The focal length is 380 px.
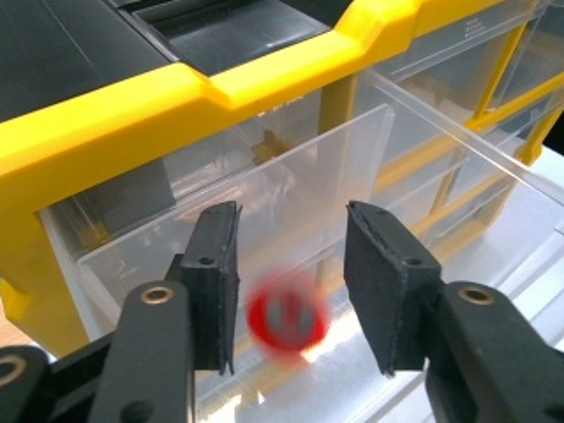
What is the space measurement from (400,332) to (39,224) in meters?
0.09

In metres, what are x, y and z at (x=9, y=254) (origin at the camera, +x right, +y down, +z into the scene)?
(-0.072, 0.011, 0.095)

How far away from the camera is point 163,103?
0.327 feet

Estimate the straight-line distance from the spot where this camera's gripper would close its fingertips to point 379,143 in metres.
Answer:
0.06

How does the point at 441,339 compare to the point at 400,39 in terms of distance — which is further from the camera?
the point at 400,39

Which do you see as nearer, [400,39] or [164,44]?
[164,44]

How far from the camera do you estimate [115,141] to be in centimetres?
9.5

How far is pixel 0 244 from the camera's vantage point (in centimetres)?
9.2

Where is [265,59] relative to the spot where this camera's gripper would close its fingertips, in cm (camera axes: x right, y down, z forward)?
(-0.6, -5.8, 1.1)

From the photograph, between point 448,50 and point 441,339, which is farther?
point 448,50

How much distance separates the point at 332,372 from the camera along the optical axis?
35.8 cm

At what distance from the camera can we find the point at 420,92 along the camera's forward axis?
0.20 metres

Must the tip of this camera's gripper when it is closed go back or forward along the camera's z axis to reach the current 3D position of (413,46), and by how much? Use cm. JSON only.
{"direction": "forward", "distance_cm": 4.1}

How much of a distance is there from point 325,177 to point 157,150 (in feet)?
0.21

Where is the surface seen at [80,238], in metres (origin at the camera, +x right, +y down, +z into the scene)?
(-0.060, 0.008, 0.109)

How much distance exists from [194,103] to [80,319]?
7.9cm

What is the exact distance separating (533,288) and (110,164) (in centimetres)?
44.6

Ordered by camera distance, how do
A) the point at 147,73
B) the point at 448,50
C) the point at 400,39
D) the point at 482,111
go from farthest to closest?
the point at 482,111 > the point at 448,50 > the point at 400,39 > the point at 147,73

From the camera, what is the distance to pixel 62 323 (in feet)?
0.40

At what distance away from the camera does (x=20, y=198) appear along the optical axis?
88 millimetres

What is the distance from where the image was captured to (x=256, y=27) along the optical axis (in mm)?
144

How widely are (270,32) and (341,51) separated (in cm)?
2.9

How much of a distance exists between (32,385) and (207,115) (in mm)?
80

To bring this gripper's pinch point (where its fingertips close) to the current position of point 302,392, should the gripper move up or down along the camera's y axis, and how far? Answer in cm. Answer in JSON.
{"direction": "down", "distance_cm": 15.5}

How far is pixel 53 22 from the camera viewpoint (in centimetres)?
12.7

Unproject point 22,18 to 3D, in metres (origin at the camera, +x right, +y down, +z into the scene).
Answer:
(-0.094, -0.070, 0.130)

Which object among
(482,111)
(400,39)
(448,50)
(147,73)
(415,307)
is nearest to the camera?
(415,307)
